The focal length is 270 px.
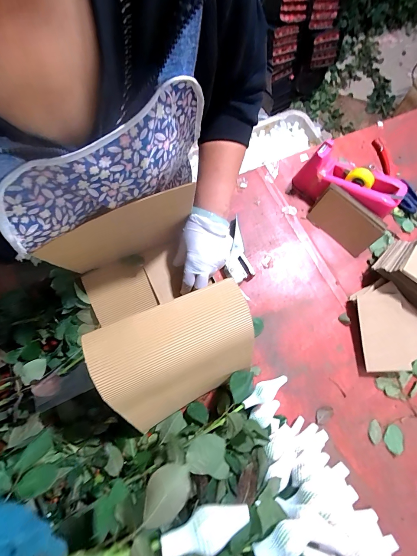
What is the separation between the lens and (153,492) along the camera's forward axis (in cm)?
25.1

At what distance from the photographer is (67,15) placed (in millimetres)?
176

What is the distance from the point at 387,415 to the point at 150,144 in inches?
23.54

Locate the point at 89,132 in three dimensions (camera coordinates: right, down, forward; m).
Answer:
(-0.100, -0.122, 0.228)

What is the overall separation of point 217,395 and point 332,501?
215mm

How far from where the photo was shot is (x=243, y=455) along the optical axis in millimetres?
427

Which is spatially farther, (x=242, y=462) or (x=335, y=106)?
(x=335, y=106)

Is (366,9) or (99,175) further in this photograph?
(366,9)

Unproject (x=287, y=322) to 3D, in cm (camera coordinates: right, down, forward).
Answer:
(16.0, 9.1, 55.4)

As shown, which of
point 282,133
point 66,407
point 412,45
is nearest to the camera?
point 66,407

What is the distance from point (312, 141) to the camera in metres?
1.211

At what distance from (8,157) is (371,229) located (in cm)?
56.8

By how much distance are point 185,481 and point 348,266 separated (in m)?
0.518

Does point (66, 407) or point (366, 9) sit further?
point (366, 9)

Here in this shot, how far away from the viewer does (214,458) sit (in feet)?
1.194

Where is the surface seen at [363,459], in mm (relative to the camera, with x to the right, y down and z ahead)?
(275, 321, 481)

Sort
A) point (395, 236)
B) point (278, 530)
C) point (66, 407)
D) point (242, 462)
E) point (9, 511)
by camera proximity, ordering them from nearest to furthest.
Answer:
point (9, 511)
point (278, 530)
point (242, 462)
point (66, 407)
point (395, 236)

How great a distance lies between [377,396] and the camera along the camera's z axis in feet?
1.690

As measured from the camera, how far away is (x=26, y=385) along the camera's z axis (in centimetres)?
43.1

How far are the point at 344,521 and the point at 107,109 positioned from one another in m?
0.537

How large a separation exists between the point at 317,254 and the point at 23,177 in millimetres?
539

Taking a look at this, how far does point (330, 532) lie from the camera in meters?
0.329

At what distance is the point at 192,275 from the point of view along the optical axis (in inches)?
17.84
